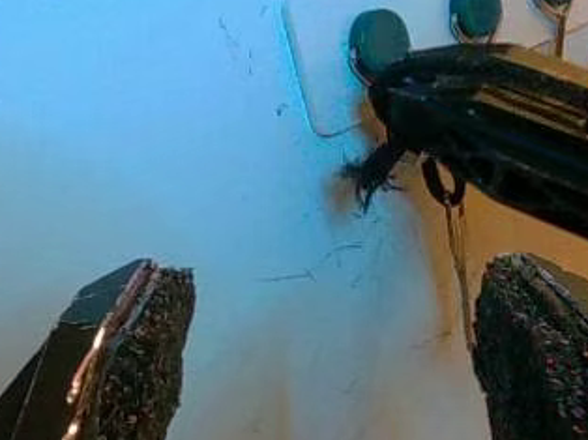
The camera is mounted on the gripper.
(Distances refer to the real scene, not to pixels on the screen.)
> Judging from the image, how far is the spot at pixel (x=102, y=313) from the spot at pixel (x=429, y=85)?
11.4 cm
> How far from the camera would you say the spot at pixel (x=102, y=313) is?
8.6 cm
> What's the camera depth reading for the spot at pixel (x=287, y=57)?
18.7 cm
